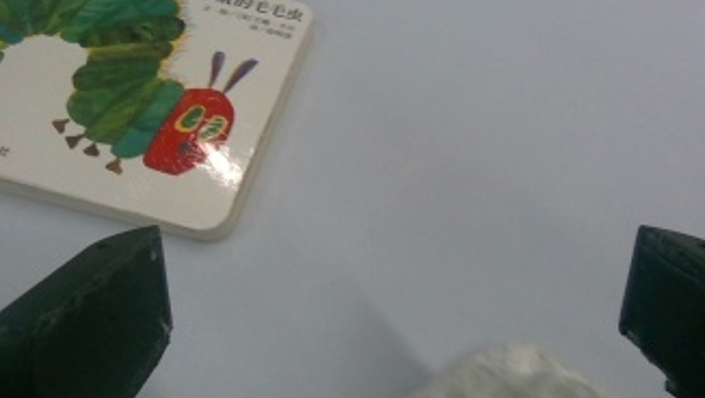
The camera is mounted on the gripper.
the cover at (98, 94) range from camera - 18.9 cm
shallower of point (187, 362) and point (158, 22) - point (187, 362)
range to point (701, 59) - 24.1 cm
